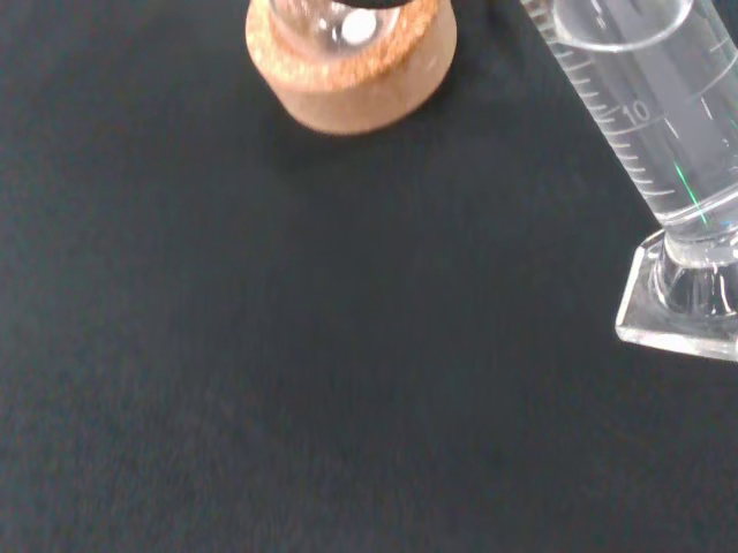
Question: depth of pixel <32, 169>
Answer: The camera is 32.6cm from pixel <32, 169>.

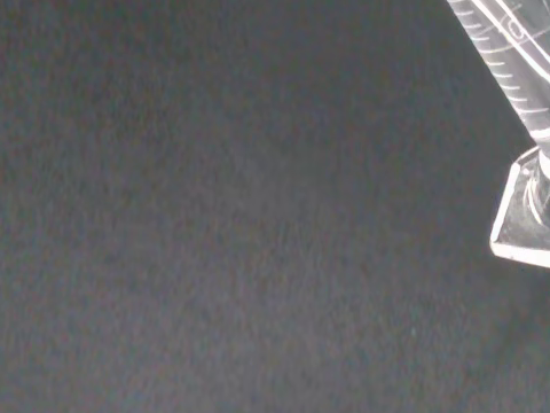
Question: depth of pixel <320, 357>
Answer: The camera is 29.0cm from pixel <320, 357>.

